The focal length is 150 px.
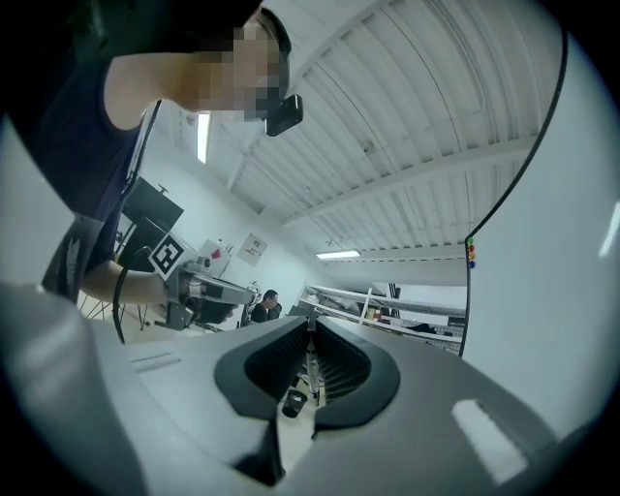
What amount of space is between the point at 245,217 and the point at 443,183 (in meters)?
3.333

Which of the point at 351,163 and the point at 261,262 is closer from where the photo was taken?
the point at 351,163

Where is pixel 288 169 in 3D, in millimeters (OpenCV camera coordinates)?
(-380, -1166, 2006)

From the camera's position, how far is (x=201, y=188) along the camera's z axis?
2408 millimetres

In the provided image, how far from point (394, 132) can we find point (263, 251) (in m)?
2.919

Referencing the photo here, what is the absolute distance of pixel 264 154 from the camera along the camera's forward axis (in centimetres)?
189.3

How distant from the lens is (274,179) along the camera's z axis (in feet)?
7.487

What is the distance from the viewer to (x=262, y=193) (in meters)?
2.761

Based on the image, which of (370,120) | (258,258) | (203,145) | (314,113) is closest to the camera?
(370,120)

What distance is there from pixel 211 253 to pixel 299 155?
198.7cm

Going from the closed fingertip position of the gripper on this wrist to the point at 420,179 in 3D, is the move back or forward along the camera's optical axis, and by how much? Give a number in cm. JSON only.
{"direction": "forward", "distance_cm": 106.4}

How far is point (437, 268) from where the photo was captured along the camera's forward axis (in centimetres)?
221.9

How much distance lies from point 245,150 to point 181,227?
1813mm

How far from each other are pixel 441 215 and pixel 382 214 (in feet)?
2.690

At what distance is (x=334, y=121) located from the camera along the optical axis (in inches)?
47.29

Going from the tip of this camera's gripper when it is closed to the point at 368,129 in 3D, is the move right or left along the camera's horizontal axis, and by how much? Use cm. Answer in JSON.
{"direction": "right", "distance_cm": 53.3}

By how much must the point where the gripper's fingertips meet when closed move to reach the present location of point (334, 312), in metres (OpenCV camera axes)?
(0.414, 1.214, 2.626)

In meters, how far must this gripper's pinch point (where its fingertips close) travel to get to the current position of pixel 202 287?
0.193

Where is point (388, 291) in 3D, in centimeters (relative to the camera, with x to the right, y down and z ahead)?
(240.3, 138.8, 432.3)

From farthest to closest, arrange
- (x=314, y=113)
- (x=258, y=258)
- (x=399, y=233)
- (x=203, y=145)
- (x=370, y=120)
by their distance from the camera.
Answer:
(x=258, y=258), (x=399, y=233), (x=203, y=145), (x=314, y=113), (x=370, y=120)

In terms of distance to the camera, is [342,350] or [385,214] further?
[385,214]

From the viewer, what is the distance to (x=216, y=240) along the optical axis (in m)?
2.524

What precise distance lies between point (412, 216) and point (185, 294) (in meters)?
2.328

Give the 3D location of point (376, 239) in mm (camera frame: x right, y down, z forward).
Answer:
(1164, -151, 2621)

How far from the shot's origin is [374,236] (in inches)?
101.30

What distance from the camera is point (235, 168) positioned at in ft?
6.874

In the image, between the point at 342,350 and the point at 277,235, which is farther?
the point at 277,235
